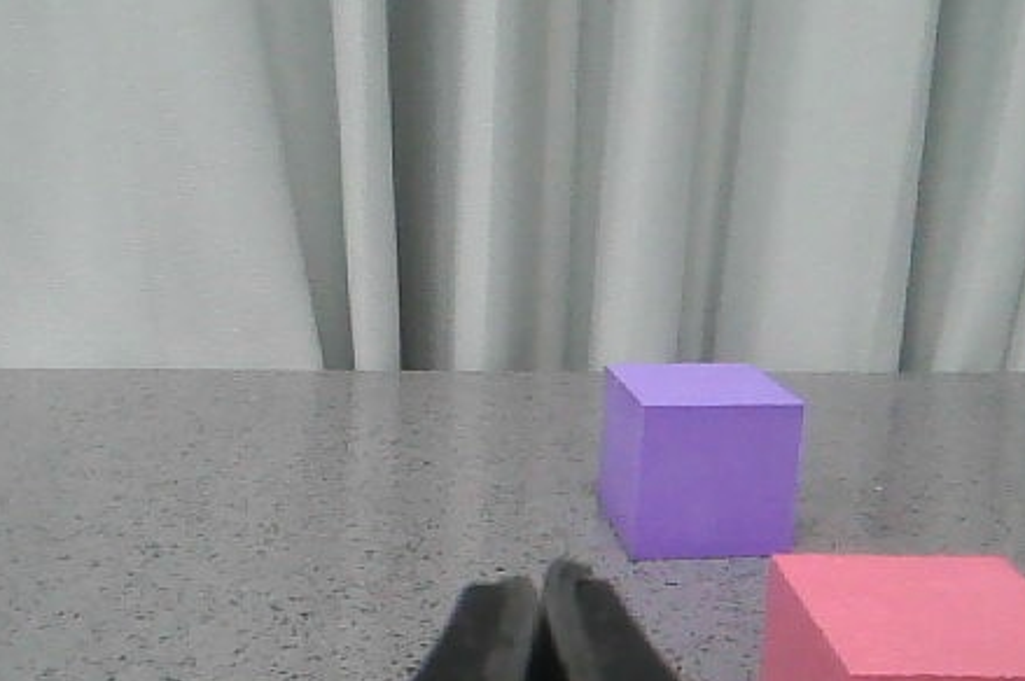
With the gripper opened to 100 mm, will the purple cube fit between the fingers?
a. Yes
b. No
a.
